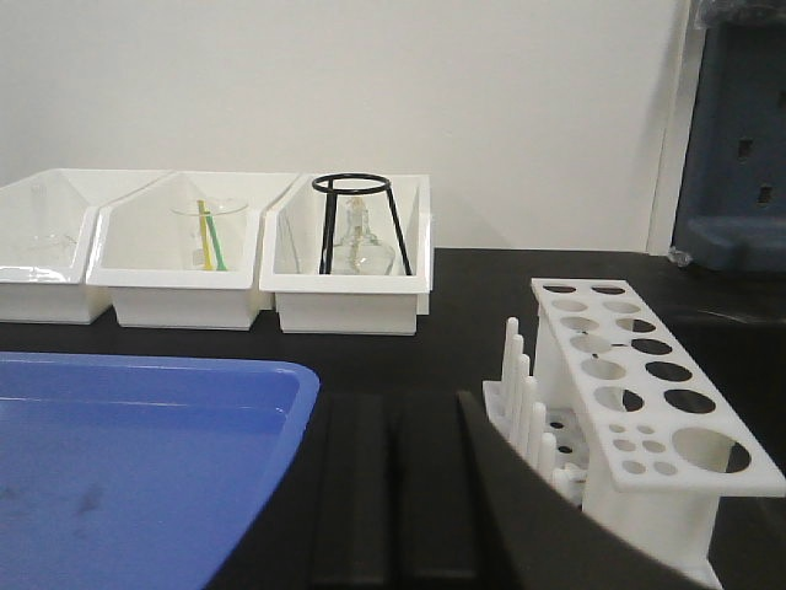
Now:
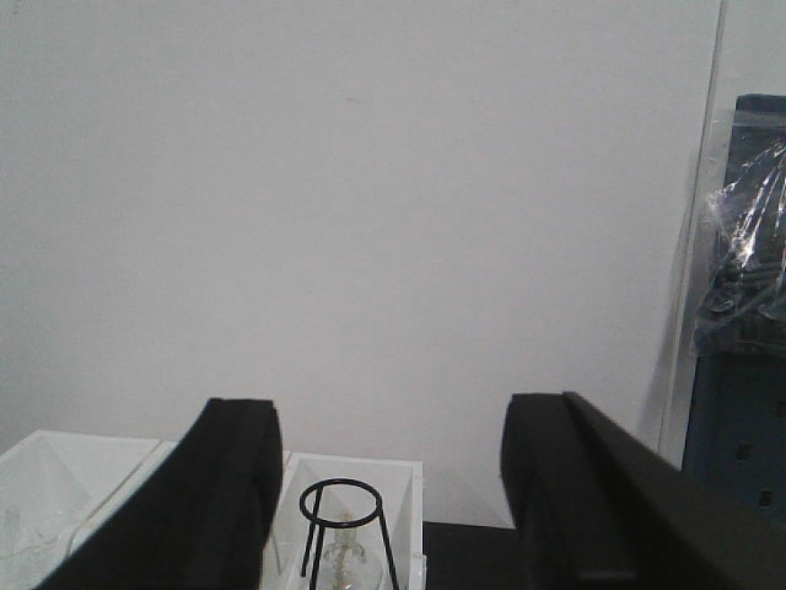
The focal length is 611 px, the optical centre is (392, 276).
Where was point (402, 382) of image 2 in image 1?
[406, 107]
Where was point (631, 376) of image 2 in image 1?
[636, 82]
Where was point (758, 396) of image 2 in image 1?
[762, 86]
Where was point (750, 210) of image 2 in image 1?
out of view
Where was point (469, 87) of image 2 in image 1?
out of view
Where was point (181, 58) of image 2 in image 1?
out of view
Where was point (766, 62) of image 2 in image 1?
out of view
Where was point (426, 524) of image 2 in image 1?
[435, 250]
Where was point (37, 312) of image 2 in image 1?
[36, 55]
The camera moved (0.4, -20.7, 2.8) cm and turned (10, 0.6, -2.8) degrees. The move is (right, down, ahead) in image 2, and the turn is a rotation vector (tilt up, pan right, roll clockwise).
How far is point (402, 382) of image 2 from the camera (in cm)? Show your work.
Same point in image 1: (406, 107)
Lens distortion: small
Corrected for the turn = (406, 107) rotated by (-10, -0.6, 2.8) degrees = (405, 218)
Shift in y = 218 - 382 = -164 px
Pixels from centre = 218 - 276 = -58 px
Depth = (focal length × move down - pixels from centre × move ahead) / shift = (611 × (-20.7) - (-58) × 2.8) / (-164) = (-12647.7 - (-162.4)) / (-164) = -12485.3 / (-164) = 76.1 cm
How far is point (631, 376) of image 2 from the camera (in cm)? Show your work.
Same point in image 1: (636, 82)
Lens distortion: small
Corrected for the turn = (636, 82) rotated by (-10, -0.6, 2.8) degrees = (626, 206)
Shift in y = 206 - 376 = -170 px
Pixels from centre = 206 - 276 = -70 px
Depth = (focal length × move down - pixels from centre × move ahead) / shift = (611 × (-20.7) - (-70) × 2.8) / (-170) = (-12647.7 - (-196)) / (-170) = -12451.7 / (-170) = 73.2 cm
